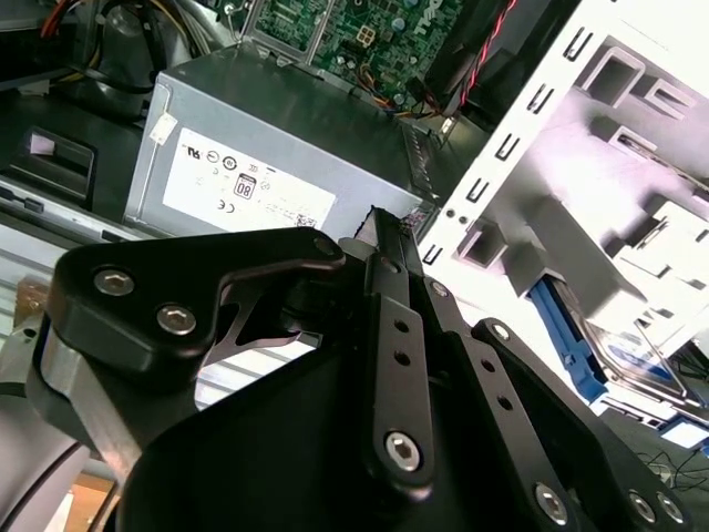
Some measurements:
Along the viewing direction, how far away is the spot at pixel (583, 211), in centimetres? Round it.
38
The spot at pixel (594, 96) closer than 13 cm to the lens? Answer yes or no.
no
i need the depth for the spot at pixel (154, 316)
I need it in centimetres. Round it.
7
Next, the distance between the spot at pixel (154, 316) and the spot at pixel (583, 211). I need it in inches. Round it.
15
